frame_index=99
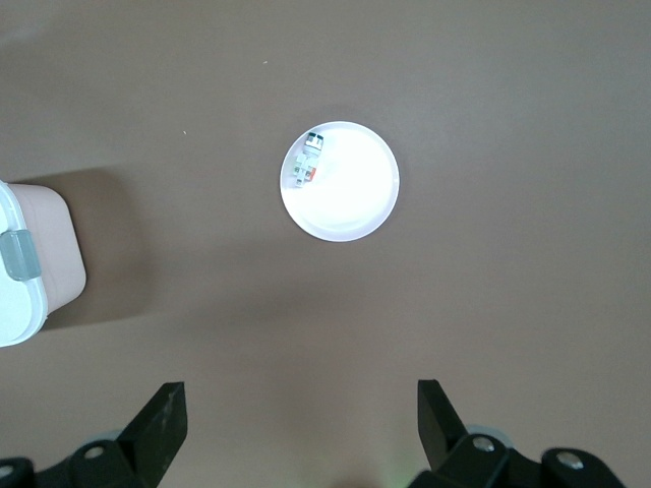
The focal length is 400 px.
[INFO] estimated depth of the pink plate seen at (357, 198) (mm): 625
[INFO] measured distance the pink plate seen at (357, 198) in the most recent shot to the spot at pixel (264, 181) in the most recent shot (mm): 150
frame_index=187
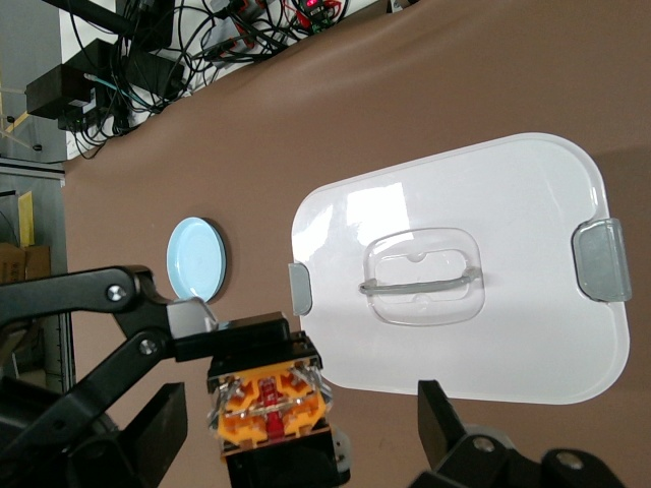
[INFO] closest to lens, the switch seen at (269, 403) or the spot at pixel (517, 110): switch seen at (269, 403)
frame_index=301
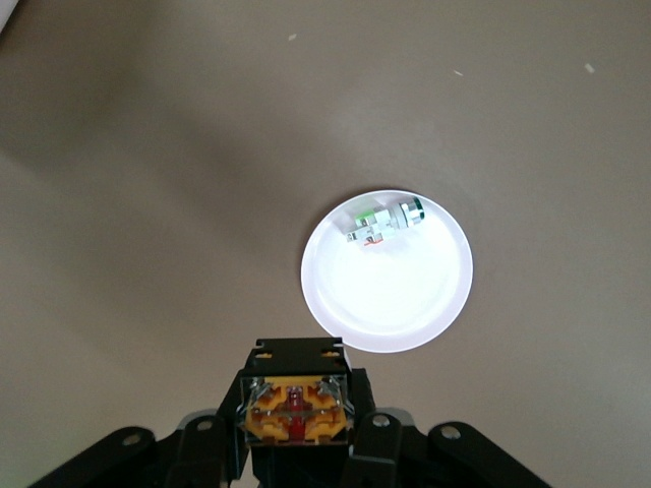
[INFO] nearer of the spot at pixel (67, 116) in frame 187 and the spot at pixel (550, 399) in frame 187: spot at pixel (550, 399) in frame 187
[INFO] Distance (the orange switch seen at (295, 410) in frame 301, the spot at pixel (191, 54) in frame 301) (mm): 378
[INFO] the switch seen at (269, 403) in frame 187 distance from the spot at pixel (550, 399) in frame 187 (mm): 311
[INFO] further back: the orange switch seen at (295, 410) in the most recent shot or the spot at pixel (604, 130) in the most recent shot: spot at pixel (604, 130) in the most recent shot
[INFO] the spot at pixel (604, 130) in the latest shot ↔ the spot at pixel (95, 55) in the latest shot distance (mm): 517
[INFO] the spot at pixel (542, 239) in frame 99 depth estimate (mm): 626
